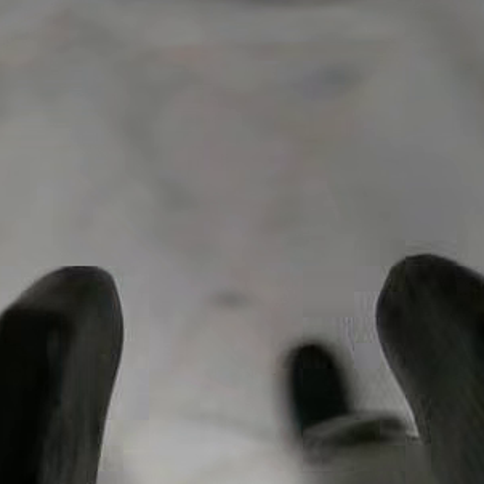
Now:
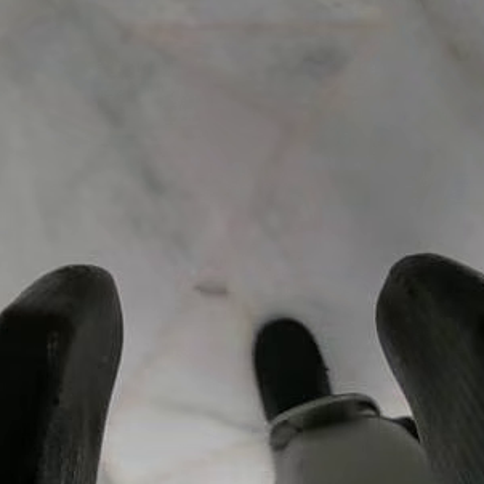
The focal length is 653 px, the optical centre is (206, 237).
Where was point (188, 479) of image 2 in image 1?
out of view
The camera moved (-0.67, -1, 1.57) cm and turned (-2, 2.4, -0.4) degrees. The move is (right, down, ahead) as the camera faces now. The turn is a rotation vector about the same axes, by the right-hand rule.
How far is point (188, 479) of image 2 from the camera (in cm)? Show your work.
In image 1: out of view, so can't triangulate
Depth ≈ 66.1 cm
